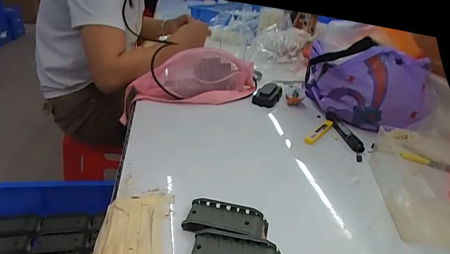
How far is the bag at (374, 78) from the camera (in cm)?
61.5
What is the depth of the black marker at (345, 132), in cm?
60.0
